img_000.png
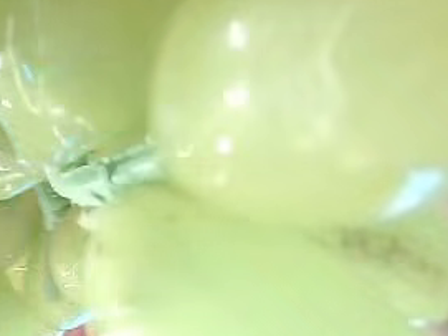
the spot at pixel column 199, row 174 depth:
0.069 meters.
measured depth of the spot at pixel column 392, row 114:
0.061 meters.
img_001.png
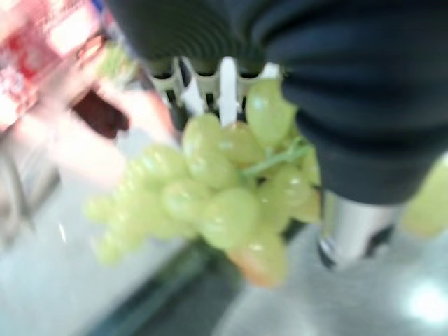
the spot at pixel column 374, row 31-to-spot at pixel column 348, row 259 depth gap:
0.044 meters.
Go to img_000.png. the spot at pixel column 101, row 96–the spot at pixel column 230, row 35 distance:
0.018 meters.
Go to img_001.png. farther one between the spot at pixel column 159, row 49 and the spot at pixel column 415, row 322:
The spot at pixel column 415, row 322.
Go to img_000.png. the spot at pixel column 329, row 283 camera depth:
0.065 meters.
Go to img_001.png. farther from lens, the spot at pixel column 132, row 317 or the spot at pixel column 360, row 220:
The spot at pixel column 132, row 317.
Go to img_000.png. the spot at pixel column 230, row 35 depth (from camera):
0.066 meters.
